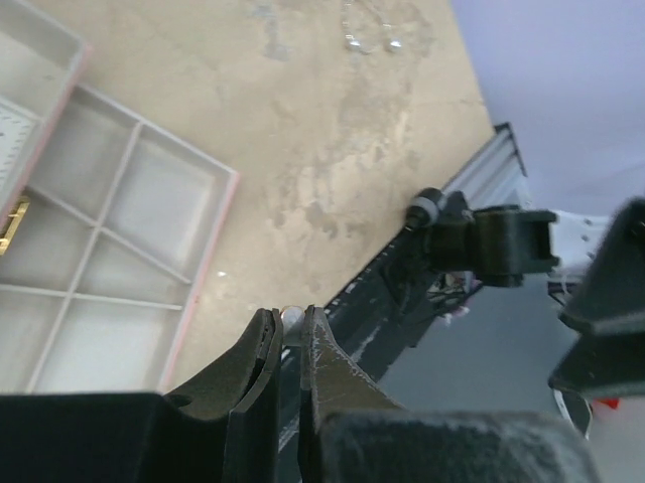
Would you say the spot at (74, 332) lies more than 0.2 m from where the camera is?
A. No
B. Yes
B
